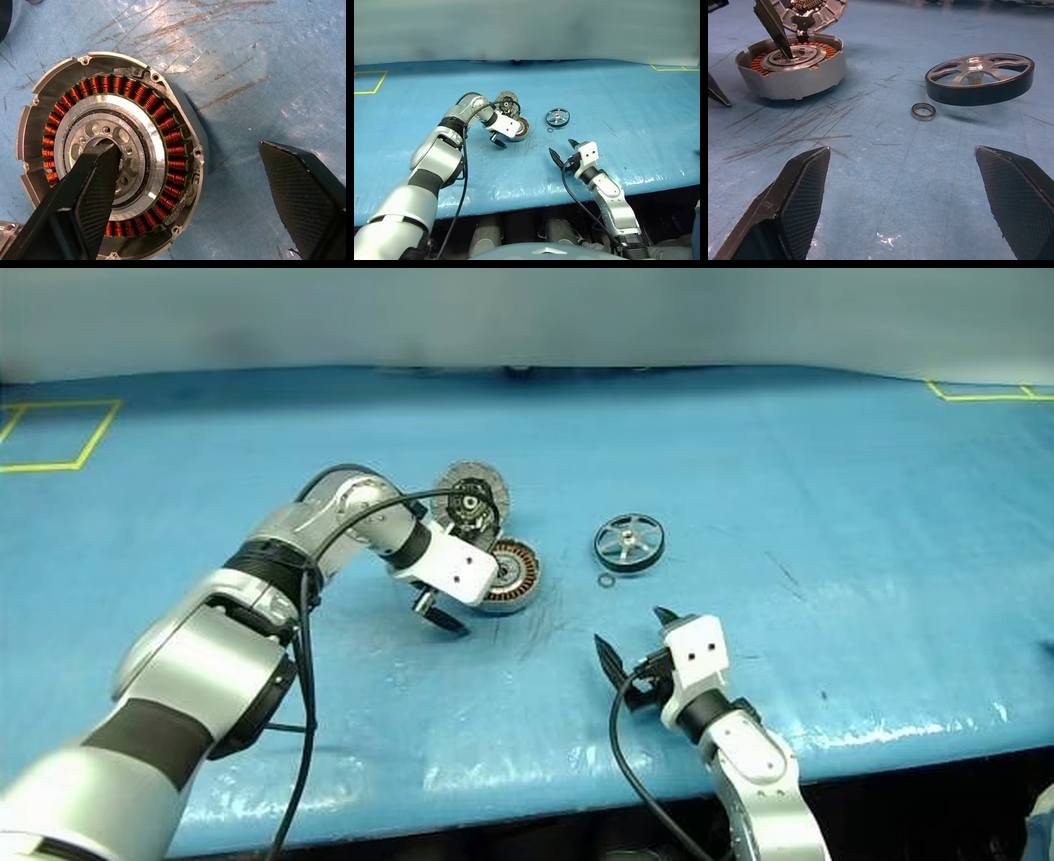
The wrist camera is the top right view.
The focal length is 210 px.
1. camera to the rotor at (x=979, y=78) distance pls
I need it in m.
0.185 metres.
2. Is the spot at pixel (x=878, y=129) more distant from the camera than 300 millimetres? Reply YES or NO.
NO.
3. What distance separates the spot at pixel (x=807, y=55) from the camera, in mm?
205 millimetres.
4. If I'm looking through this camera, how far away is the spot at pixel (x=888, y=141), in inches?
6.4 inches.
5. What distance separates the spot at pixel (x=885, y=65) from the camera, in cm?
25.9 centimetres.
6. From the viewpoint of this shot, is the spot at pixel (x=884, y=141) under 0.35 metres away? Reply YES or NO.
YES.
